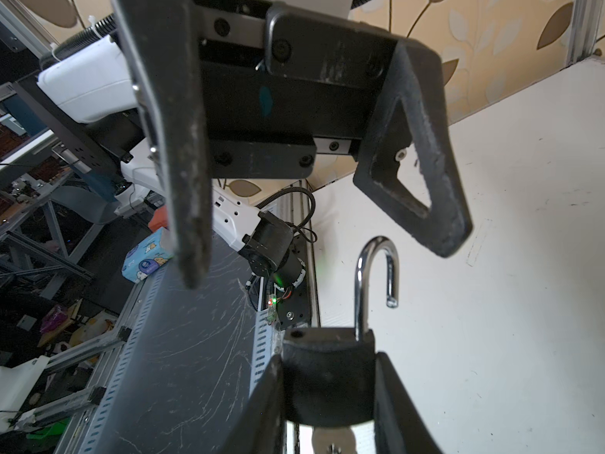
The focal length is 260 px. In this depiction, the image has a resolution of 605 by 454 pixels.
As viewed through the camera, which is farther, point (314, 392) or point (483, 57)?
point (483, 57)

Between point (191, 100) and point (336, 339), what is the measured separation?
7.9cm

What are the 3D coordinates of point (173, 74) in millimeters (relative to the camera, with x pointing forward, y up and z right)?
(69, 36, -32)

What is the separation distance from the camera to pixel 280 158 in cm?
13.2

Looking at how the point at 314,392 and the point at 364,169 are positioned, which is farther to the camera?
the point at 364,169

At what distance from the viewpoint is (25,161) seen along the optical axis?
0.690 m

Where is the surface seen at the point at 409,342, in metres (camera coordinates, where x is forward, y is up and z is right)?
(0.357, -0.153, 0.154)

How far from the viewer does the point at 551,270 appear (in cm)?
31.6

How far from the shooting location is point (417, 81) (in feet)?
0.310

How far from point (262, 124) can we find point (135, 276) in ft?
2.851

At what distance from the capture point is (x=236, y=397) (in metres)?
0.444

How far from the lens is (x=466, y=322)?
334 millimetres

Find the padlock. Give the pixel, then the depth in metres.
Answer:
[328,364], 0.085 metres

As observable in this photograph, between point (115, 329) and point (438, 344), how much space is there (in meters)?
0.755

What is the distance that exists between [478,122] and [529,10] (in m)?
0.239

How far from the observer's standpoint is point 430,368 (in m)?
0.326

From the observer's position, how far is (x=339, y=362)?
0.085 metres
